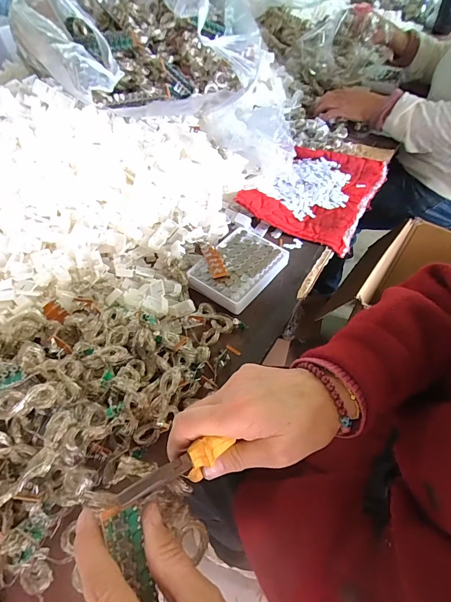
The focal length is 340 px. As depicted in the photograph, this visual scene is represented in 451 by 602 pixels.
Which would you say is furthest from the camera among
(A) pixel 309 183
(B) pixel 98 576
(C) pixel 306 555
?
(A) pixel 309 183

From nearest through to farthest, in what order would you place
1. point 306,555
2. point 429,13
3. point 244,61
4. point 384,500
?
point 384,500 < point 306,555 < point 244,61 < point 429,13

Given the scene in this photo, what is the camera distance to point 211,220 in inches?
22.45

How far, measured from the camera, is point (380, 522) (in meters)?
0.326

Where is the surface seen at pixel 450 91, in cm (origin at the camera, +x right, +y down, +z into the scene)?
(51.9, -48.3, 78.3)

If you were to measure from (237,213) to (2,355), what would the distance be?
402 millimetres

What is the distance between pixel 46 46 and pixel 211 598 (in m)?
0.638

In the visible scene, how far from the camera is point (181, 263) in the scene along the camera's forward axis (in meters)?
0.492

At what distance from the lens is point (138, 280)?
50.0 cm

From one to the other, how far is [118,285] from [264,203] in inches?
11.12

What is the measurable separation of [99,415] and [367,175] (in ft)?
2.115

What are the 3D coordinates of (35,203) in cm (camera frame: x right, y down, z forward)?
(-27.1, -13.9, 48.4)

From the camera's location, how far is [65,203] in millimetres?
492

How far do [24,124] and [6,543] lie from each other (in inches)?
20.53

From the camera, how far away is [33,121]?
0.503 meters

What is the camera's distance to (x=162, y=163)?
0.548 metres

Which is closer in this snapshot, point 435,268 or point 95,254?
point 435,268

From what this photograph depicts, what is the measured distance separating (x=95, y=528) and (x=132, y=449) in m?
0.170

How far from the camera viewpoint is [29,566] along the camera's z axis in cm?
29.7

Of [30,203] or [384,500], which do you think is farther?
[30,203]

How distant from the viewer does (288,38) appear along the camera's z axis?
1.032 m

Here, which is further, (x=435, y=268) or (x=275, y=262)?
(x=275, y=262)

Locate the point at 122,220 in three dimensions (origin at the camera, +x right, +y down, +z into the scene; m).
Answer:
(-0.155, -0.122, 0.513)
